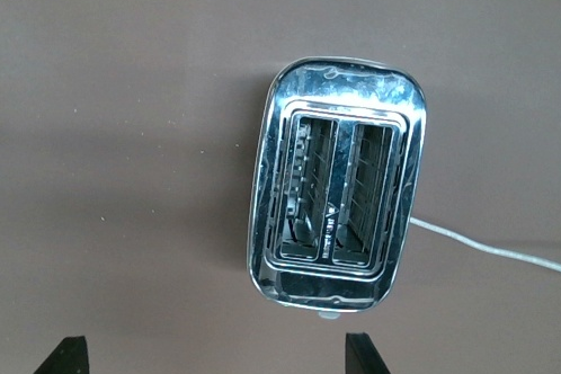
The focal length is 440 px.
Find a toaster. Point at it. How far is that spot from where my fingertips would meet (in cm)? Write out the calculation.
Where the fingertips would meet: at (217, 341), depth ~ 16.4 cm
Toaster: at (337, 187), depth ~ 41.8 cm
Forward = object depth - fingertip depth = 41.8 - 16.4 = 25.4 cm
Right of the fingertips ~ 9.8 cm
Down from the fingertips ~ -5.6 cm
Straight-line distance = sqrt(forward**2 + right**2 + down**2) = sqrt(25.4**2 + 9.8**2 + (-5.6)**2) = 27.8 cm
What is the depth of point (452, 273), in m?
0.619
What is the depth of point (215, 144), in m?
0.598
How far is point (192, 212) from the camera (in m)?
0.617
